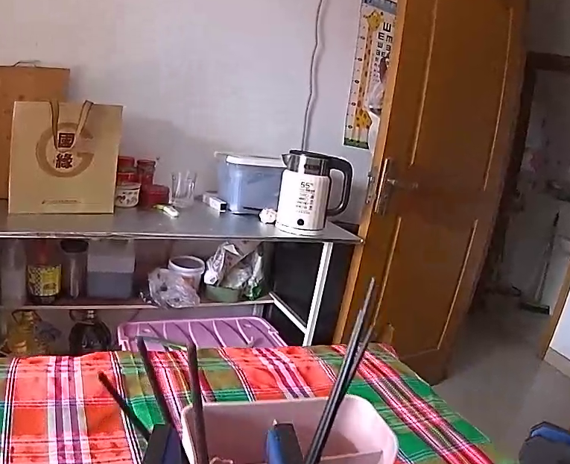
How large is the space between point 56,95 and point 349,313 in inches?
47.95

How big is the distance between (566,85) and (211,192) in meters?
2.937

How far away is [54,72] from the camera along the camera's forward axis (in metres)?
1.282

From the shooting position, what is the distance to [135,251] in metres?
1.519

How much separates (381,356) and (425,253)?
1029 millimetres

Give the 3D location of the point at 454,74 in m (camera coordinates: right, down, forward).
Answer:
(0.610, -0.580, 1.505)

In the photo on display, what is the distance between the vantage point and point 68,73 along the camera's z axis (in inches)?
51.32

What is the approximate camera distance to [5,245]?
1222 mm

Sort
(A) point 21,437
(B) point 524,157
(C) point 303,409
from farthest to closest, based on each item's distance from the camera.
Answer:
(B) point 524,157 → (A) point 21,437 → (C) point 303,409

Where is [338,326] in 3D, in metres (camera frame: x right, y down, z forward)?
(0.190, 0.324, 1.568)

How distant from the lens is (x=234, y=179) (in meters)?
1.487

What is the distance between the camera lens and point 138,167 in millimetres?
1489

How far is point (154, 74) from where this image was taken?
1472 mm

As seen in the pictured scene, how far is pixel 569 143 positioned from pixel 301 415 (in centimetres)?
379.3

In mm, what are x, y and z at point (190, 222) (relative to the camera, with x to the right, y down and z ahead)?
(-272, -30, 1312)

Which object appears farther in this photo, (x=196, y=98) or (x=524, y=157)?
(x=524, y=157)

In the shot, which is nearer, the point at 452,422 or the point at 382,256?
the point at 452,422

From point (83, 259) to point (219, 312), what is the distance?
52.7 cm

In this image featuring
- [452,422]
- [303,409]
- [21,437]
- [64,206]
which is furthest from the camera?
[64,206]

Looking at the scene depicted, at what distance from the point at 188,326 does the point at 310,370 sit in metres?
0.943

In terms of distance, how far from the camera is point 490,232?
75.88 inches

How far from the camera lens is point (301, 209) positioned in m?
1.334

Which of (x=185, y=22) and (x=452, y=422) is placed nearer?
(x=452, y=422)
